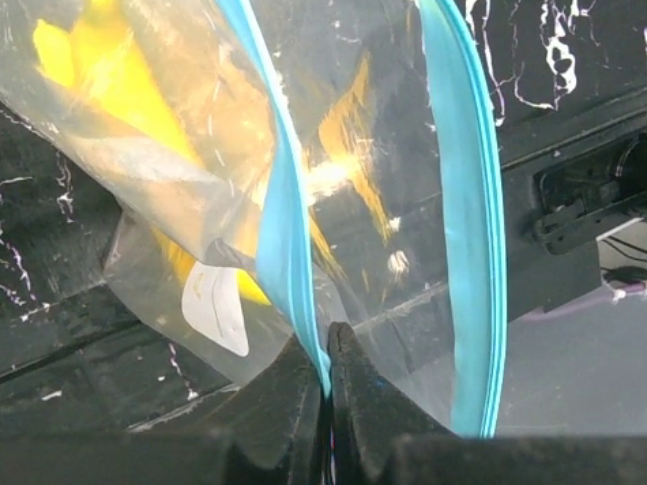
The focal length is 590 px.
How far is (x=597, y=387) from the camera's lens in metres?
0.523

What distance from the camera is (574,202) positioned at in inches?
18.49

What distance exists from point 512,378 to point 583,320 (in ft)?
0.274

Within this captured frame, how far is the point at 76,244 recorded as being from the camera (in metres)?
0.344

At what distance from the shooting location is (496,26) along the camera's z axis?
421mm

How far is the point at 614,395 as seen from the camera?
0.534 m

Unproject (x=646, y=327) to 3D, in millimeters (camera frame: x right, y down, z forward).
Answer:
(299, 79, 534)

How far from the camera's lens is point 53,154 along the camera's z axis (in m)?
0.331

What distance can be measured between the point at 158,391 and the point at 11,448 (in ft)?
1.193

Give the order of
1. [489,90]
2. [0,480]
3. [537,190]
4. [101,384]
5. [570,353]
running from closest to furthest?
[0,480]
[101,384]
[489,90]
[537,190]
[570,353]

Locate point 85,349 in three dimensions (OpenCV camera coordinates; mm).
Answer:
(-145, 65, 358)

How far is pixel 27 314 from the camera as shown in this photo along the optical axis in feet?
1.120

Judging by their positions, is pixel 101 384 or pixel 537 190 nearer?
pixel 101 384

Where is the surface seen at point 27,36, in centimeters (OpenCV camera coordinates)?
(-14.9, -10.4, 30.2)

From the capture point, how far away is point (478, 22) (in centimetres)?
41.5

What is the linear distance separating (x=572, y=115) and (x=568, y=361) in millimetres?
209

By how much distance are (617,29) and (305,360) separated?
46.1cm

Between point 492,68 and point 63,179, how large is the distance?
297 mm

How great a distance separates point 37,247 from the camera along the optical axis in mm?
336

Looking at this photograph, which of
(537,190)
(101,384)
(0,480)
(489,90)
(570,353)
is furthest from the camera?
(570,353)

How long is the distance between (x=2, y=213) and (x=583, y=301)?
1.447ft

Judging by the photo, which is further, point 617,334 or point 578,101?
point 617,334

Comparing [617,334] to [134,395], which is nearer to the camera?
[134,395]
